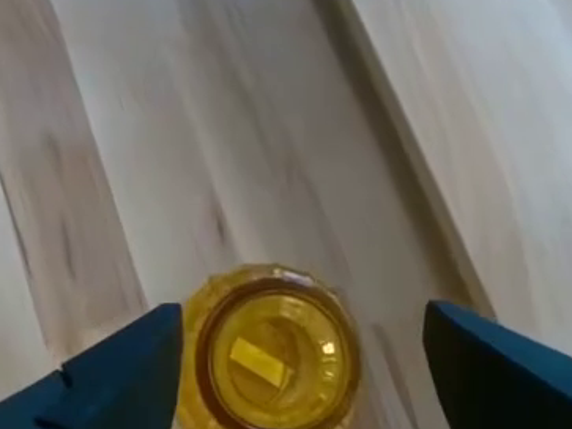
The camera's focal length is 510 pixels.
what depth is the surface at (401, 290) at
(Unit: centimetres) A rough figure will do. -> about 23 centimetres
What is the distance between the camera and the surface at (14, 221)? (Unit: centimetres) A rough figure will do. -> about 21 centimetres
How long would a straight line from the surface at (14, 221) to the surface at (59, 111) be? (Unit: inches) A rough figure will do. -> about 2 inches
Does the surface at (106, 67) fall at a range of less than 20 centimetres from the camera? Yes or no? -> no
